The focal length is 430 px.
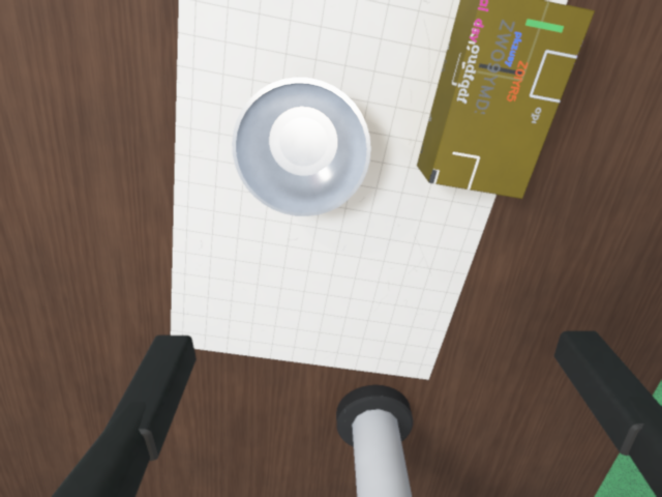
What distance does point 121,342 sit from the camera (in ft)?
1.54

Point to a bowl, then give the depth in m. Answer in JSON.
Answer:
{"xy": [301, 147], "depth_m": 0.376}

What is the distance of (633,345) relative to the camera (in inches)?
18.99

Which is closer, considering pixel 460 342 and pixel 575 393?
pixel 460 342

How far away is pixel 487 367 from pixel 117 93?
464 mm

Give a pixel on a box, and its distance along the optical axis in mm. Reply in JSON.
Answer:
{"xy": [500, 92], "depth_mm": 311}

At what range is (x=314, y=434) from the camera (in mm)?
537

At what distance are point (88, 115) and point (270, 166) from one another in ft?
0.52

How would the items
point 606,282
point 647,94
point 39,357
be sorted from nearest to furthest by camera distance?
point 647,94
point 606,282
point 39,357

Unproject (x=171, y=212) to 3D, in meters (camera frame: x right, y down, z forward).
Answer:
(-0.150, -0.034, 0.405)

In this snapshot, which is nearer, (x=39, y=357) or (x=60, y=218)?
(x=60, y=218)

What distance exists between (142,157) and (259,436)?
14.11 inches

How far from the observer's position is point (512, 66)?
303 millimetres

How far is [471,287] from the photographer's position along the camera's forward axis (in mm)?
446

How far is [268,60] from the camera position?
1.144 ft

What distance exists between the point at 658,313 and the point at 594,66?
279 millimetres

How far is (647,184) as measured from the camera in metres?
0.40

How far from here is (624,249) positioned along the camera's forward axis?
0.43 meters

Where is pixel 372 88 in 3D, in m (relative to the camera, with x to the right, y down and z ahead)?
(0.035, -0.133, 0.359)
